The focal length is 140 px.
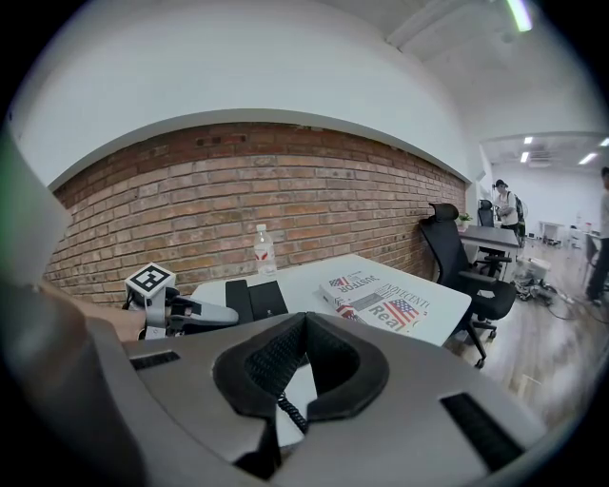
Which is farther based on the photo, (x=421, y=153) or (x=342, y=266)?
(x=421, y=153)

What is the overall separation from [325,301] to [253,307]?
212mm

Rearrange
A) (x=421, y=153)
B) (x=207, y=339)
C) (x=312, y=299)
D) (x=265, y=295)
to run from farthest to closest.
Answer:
1. (x=421, y=153)
2. (x=312, y=299)
3. (x=265, y=295)
4. (x=207, y=339)

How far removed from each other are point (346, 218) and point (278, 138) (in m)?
0.540

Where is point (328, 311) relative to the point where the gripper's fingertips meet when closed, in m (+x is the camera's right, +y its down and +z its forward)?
(0.066, 0.127, 0.246)

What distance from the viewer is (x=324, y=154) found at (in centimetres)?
67.8

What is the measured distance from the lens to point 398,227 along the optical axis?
949 millimetres

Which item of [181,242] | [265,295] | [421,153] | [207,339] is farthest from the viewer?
[421,153]

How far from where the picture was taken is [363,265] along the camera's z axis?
62.9 centimetres

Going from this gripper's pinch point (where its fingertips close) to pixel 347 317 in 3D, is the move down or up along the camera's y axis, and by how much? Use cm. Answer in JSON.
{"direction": "down", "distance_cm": 11.9}

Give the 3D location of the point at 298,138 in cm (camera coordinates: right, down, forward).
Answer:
(-3.9, -51.5, 61.9)

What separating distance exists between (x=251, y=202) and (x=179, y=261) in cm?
42.4

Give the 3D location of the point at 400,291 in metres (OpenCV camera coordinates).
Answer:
(0.250, 0.130, 0.333)

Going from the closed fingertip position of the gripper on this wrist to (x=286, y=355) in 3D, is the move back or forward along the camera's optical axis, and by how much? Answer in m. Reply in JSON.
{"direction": "back", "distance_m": 0.028}

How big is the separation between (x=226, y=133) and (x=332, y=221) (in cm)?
66.6

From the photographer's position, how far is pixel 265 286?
31.2cm

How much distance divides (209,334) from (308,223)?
2.167 feet

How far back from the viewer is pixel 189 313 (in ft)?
0.556

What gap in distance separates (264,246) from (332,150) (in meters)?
0.617

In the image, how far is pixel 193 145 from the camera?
464 millimetres

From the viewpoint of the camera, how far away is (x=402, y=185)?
91.7cm

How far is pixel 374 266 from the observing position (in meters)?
0.597

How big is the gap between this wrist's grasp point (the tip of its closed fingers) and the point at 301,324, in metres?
0.012

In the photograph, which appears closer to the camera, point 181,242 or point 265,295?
point 265,295

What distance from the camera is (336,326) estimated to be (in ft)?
0.272

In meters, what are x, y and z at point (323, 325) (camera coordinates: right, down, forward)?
(0.011, 0.054, 0.085)
